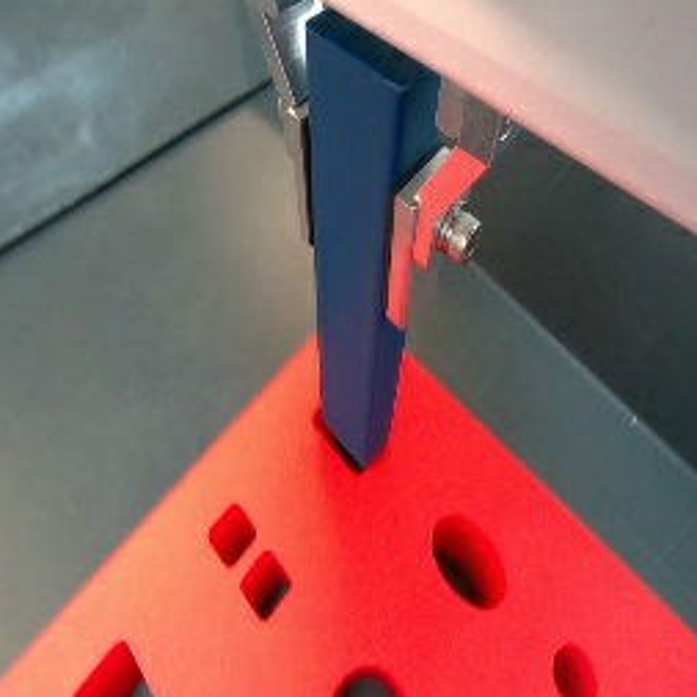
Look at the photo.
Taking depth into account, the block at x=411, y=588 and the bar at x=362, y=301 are 10.6 centimeters apart.
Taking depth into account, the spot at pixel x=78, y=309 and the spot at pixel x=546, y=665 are 34.0 centimeters apart.
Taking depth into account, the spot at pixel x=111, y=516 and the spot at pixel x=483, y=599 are 21.4 centimeters apart.
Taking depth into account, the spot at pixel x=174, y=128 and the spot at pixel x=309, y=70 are 33.9 centimeters apart.
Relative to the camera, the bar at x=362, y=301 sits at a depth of 14.5 centimeters.
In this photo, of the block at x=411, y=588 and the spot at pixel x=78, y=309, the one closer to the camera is the block at x=411, y=588.
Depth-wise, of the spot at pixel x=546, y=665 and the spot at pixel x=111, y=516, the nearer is the spot at pixel x=546, y=665.
